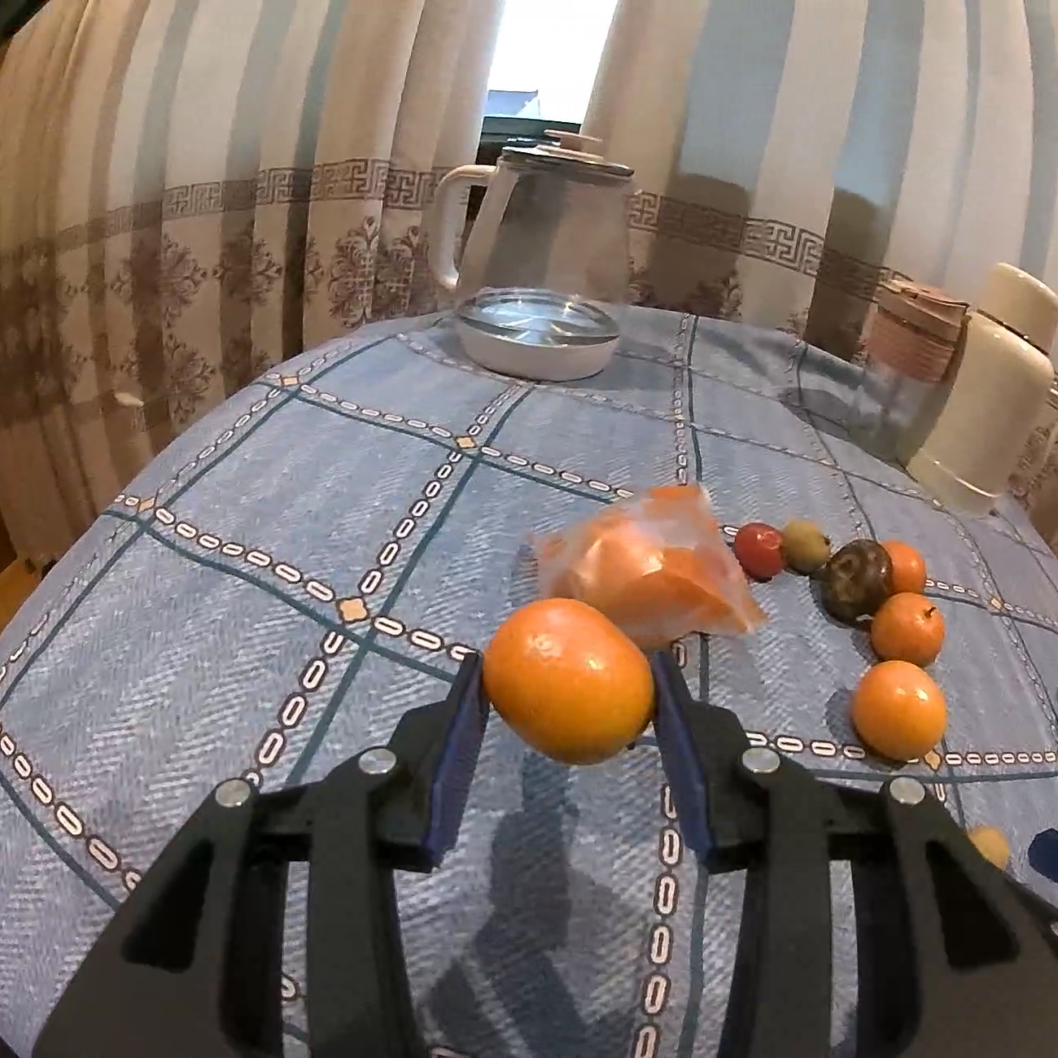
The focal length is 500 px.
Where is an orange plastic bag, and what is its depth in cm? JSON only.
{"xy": [653, 563], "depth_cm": 16.4}
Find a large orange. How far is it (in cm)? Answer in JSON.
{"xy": [566, 677], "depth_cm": 9.7}
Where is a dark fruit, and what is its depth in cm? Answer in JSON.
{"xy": [856, 574], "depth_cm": 22.0}
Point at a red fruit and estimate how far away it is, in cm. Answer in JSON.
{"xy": [757, 545], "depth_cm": 23.6}
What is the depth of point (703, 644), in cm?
20.2
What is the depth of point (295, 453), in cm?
23.2
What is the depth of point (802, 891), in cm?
4.5
